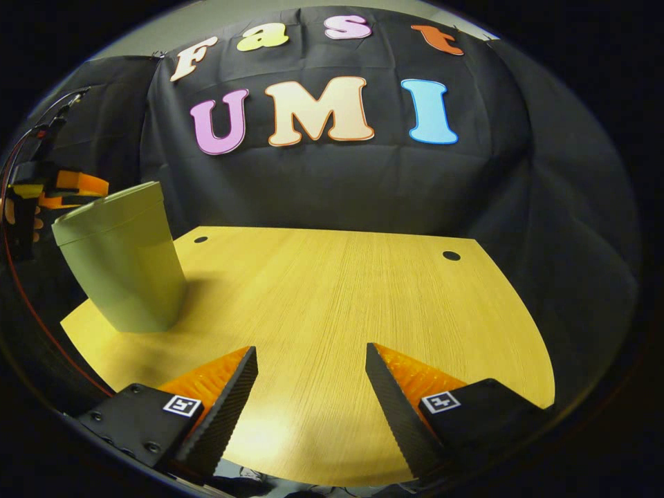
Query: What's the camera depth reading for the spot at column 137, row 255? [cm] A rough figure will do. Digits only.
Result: 24
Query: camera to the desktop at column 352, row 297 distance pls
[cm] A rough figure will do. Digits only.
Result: 40
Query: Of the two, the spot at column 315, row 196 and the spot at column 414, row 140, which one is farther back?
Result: spot at column 315, row 196
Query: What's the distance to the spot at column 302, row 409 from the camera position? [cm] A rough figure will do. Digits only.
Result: 19
